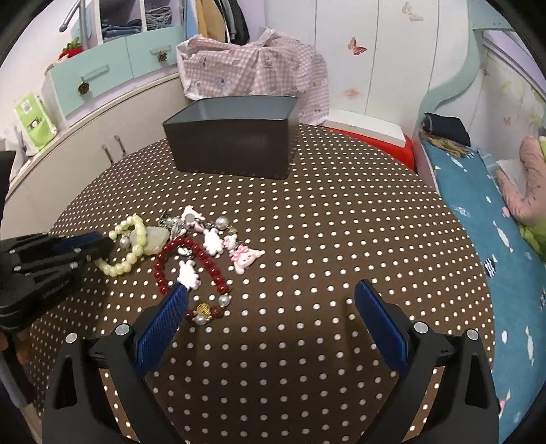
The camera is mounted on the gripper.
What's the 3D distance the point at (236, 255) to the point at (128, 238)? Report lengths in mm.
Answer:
They're about 114 mm apart.
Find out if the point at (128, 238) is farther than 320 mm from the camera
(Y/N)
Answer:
N.
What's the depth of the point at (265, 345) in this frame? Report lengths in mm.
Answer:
Close to 118 mm.
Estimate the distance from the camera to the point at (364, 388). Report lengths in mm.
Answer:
It's roughly 92 mm from the lens.
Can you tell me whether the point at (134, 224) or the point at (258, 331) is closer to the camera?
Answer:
The point at (258, 331), it seems.
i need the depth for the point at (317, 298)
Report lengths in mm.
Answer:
Close to 137 mm.
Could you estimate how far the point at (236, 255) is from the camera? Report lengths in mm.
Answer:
156 mm from the camera.
